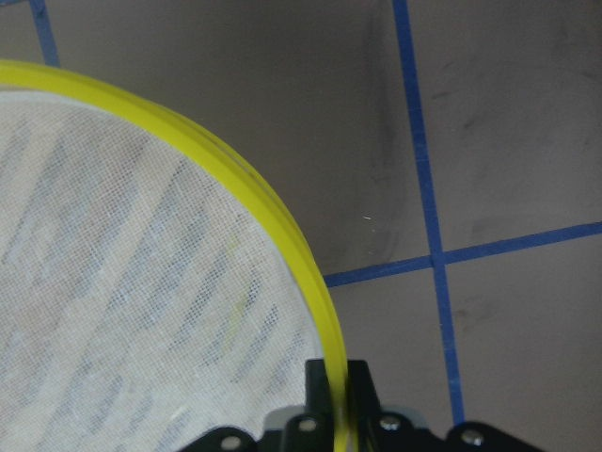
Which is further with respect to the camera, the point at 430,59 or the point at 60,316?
the point at 430,59

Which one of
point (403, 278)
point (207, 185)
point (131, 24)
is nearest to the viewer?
point (207, 185)

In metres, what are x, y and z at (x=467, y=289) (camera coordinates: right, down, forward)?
(0.124, 0.051, 0.336)

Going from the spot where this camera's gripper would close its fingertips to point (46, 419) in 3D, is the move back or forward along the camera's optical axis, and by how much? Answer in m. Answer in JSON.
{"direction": "forward", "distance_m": 0.021}

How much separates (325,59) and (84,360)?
234 mm

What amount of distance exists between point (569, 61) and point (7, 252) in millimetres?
360

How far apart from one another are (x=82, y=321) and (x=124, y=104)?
10.4 centimetres

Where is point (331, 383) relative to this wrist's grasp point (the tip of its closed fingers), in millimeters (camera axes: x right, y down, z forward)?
(-3, -7, -17)

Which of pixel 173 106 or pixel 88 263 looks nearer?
pixel 88 263

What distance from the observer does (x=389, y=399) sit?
349 mm

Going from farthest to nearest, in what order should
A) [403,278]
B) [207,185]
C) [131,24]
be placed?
[403,278] → [131,24] → [207,185]

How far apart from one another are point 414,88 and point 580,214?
0.161m

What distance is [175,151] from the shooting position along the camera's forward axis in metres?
0.161

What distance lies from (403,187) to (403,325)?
10.7cm

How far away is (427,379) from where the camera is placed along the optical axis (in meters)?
0.348

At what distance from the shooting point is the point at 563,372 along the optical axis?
353 mm

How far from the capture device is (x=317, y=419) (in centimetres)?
11.5

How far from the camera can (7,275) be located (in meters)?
0.173

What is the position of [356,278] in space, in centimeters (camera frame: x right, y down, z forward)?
(3.8, 4.2, 33.1)

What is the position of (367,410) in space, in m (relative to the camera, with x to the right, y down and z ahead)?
(0.017, 0.053, 0.122)

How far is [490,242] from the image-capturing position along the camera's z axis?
0.330 meters

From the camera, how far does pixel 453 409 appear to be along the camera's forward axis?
0.354 metres

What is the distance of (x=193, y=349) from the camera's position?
0.176 metres

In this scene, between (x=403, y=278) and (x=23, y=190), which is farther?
(x=403, y=278)

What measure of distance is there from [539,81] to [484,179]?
78 millimetres

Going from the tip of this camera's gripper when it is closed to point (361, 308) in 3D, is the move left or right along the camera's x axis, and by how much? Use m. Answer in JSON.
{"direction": "right", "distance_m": 0.032}

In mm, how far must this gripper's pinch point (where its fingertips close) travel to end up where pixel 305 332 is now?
22
